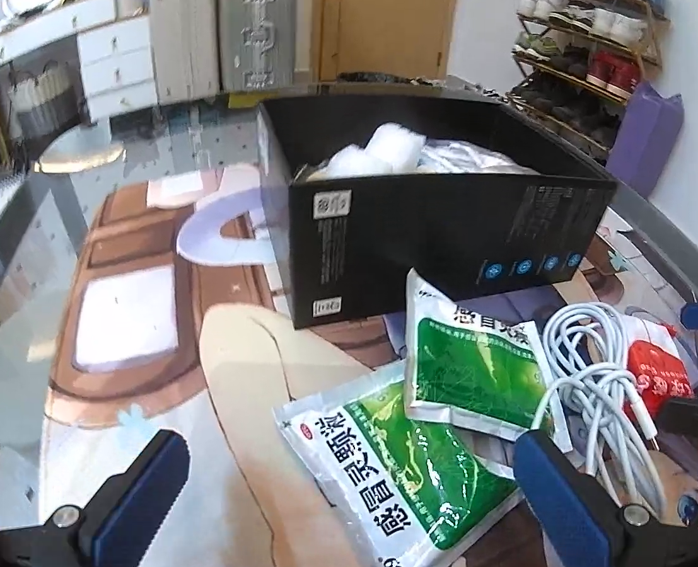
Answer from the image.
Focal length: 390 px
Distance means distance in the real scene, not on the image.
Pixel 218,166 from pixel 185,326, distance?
about 181 millimetres
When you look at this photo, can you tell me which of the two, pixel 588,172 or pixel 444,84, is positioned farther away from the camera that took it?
pixel 444,84
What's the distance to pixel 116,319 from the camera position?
about 171 millimetres
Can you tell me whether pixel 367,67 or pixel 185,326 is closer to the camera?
pixel 185,326
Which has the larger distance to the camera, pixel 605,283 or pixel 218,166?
pixel 218,166
